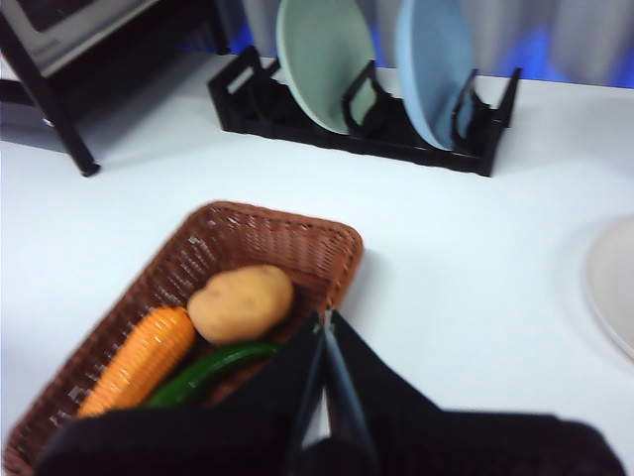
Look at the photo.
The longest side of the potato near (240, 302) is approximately 9.2 centimetres.
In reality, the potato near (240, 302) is 6.3 centimetres wide.
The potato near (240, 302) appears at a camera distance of 37.5 centimetres.
